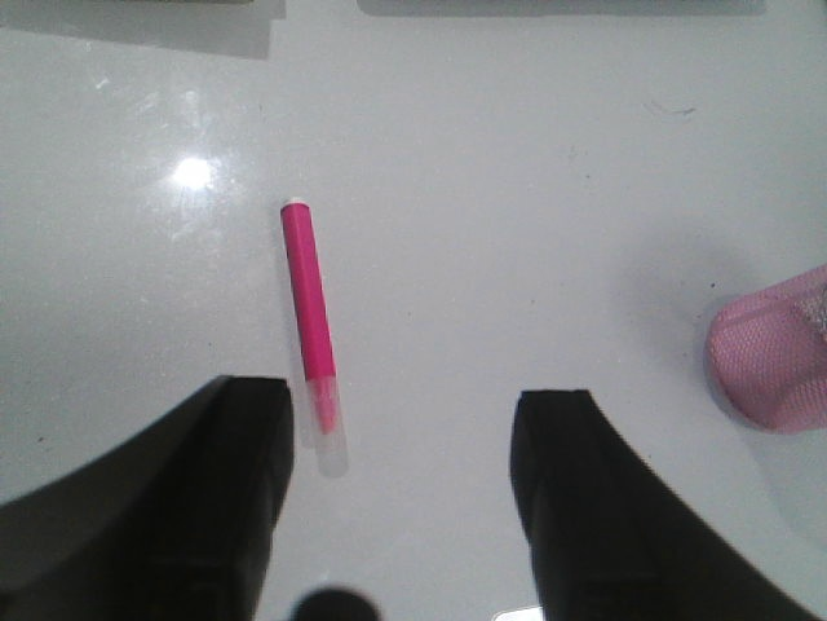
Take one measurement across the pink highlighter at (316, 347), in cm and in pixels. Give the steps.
True size: about 12.3 cm
Endpoints: (292, 199), (330, 434)
Apparent size = sqrt((330 - 292)^2 + (434 - 199)^2) = 238 px
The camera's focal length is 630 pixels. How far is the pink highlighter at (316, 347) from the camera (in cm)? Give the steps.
Depth = focal length * true size / apparent size = 630 * 12.3 / 238 = 32.6 cm
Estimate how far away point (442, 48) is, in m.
0.400
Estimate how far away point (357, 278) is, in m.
0.345
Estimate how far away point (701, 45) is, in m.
0.442
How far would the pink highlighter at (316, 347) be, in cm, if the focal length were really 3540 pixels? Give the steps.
Depth = focal length * true size / apparent size = 3540 * 12.3 / 238 = 182.9 cm
